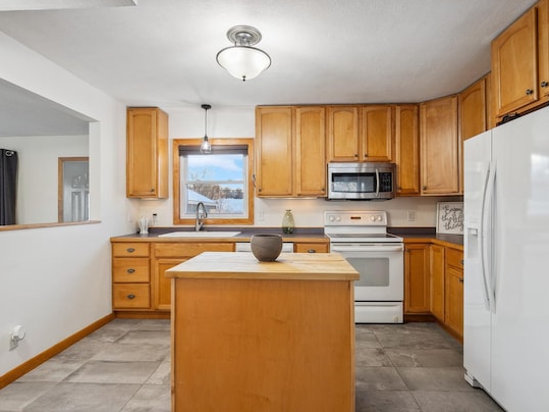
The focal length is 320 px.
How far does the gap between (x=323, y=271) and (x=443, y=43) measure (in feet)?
6.25

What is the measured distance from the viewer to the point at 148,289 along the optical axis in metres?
3.41

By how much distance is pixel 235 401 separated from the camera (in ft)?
4.95

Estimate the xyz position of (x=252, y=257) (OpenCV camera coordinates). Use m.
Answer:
(-0.13, 0.30, 1.87)

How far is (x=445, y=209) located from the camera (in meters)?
3.72

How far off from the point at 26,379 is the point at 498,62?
3.89 metres

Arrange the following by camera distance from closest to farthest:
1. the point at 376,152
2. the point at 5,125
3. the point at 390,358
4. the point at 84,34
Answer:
1. the point at 84,34
2. the point at 390,358
3. the point at 376,152
4. the point at 5,125

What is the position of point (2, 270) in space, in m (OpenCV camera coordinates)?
(-1.81, 0.43, 2.18)

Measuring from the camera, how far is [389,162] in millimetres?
3577

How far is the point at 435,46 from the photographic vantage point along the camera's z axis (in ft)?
7.60

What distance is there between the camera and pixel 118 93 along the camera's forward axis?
3.30 metres

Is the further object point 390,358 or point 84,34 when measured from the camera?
point 390,358

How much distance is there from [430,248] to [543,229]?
1.92 metres

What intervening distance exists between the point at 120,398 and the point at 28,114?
3464mm

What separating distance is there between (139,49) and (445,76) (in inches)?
100

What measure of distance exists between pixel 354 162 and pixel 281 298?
94.8 inches

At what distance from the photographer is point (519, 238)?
162 cm

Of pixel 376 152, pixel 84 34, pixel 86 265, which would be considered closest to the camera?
pixel 84 34

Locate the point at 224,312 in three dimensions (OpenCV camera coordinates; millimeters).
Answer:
(-233, 499, 1524)

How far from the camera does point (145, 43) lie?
2.29 meters

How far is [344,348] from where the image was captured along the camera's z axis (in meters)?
1.48

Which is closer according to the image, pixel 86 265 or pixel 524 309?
pixel 524 309

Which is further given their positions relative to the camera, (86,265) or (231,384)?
(86,265)
